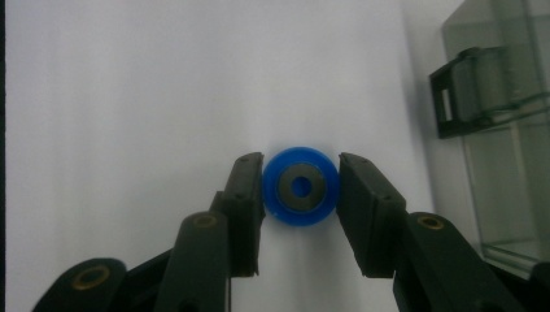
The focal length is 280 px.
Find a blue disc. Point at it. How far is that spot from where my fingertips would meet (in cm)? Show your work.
Where the fingertips would meet: pixel (296, 172), depth ≈ 11.2 cm
Blue disc: pixel (300, 181), depth ≈ 8.9 cm
Ahead = object depth - fingertip depth = 8.9 - 11.2 = -2.3 cm
Right of the fingertips ≈ -0.1 cm
Down from the fingertips ≈ 0.1 cm
Distance = sqrt(ahead^2 + right^2 + down^2) = sqrt((-2.3)^2 + (-0.1)^2 + 0.1^2) = 2.3 cm
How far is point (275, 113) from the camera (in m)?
0.12
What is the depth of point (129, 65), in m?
0.12
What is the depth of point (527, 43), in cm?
8.0
